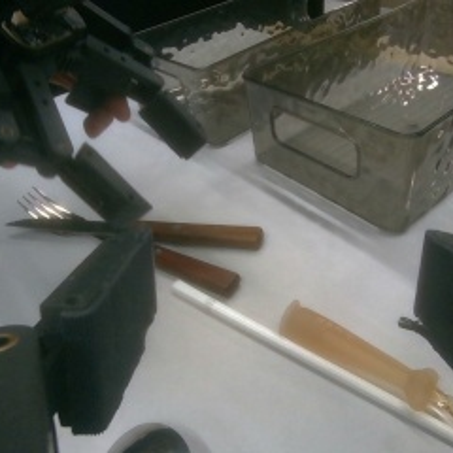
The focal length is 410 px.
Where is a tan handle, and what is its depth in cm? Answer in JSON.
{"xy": [308, 329], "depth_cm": 21.4}
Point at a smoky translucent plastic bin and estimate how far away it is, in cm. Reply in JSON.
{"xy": [389, 108], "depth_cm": 40.1}
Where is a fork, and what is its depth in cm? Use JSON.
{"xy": [202, 274], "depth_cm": 25.6}
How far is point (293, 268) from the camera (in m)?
0.264
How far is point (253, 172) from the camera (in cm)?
35.1
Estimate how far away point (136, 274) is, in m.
0.088
